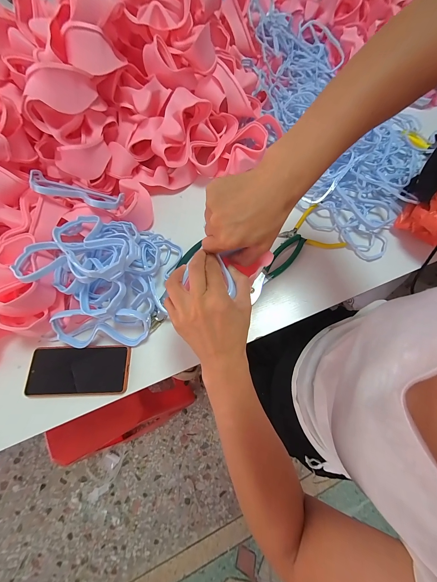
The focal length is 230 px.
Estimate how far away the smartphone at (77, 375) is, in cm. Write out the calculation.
Opposite edges: (28, 373), (128, 369)
True size across the view ≈ 17.0 cm
Size in pixels = √((128 − 28)² + (373 − 369)²) = 100 px
Depth = focal length × true size ÷ size in pixels = 230 × 17.0 ÷ 100 = 39.1 cm
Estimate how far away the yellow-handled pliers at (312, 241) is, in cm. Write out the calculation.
Opposite edges: (311, 204), (343, 248)
True size across the view ≈ 11.2 cm
Size in pixels = √((343 − 311)² + (248 − 204)²) = 54 px
Depth = focal length × true size ÷ size in pixels = 230 × 11.2 ÷ 54 = 47.7 cm
